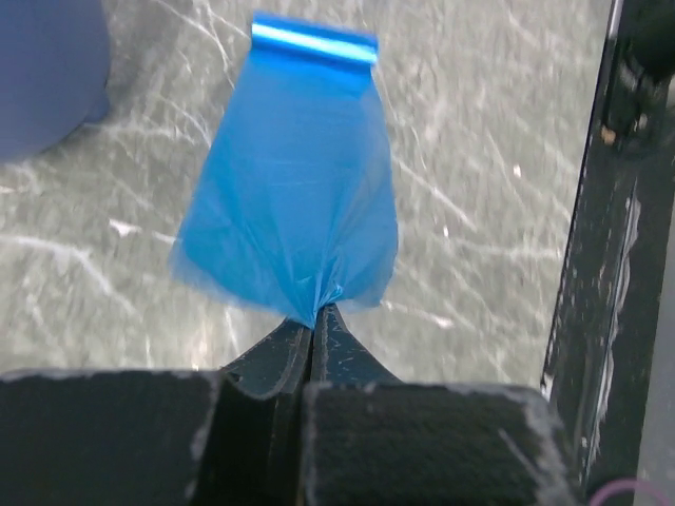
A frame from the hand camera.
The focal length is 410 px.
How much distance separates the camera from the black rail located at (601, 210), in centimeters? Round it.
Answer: about 44 cm
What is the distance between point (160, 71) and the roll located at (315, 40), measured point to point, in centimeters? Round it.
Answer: about 14 cm
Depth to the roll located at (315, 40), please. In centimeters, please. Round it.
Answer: about 38 cm
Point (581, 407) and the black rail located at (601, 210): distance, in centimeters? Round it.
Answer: about 21 cm
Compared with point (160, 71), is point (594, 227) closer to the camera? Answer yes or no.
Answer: no
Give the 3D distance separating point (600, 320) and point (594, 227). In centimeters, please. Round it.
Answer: about 10 cm
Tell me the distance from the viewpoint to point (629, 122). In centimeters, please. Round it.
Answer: about 45 cm
